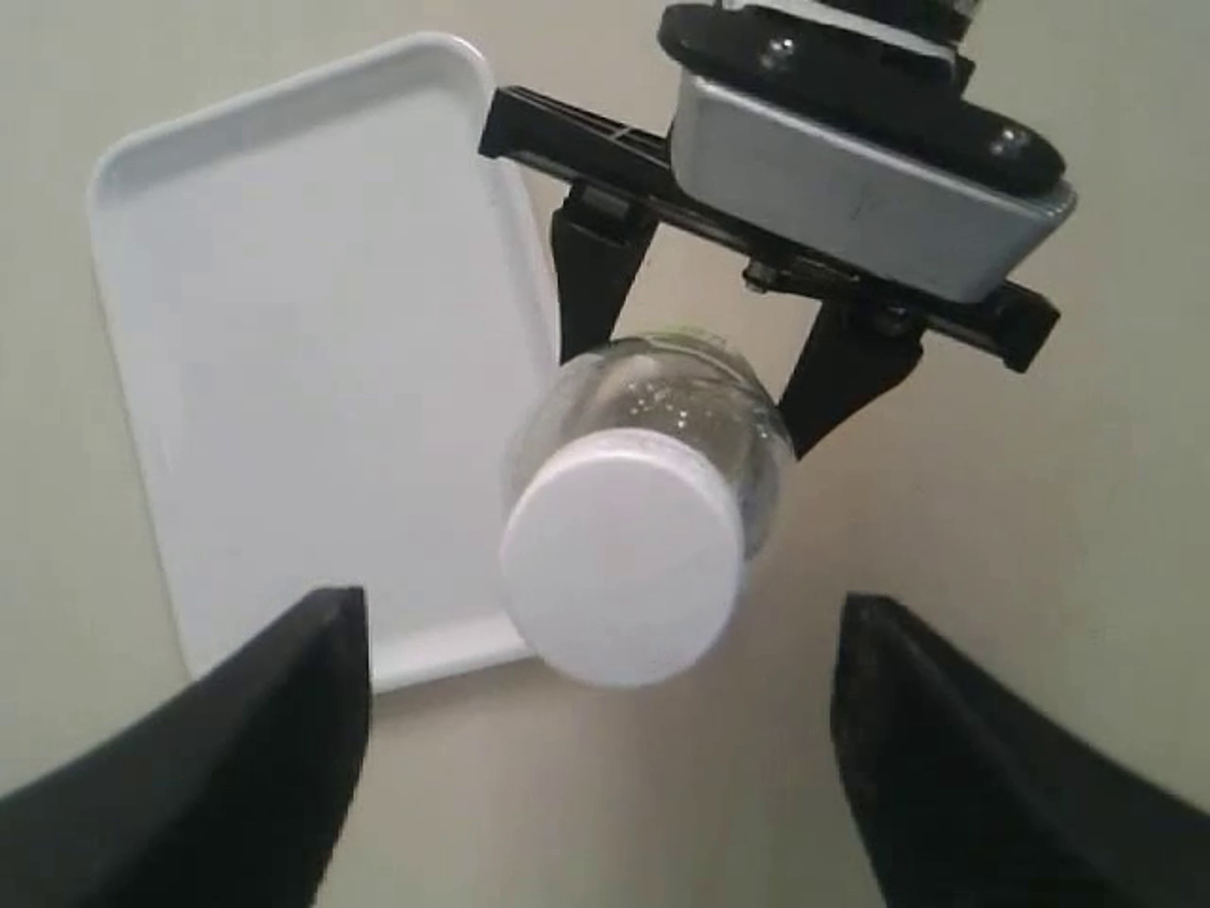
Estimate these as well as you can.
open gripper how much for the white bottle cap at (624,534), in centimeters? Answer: 3.9 cm
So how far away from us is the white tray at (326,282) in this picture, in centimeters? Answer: 40.9 cm
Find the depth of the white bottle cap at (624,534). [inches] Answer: 5.8 in
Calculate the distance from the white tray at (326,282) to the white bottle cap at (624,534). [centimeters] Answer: 30.0 cm
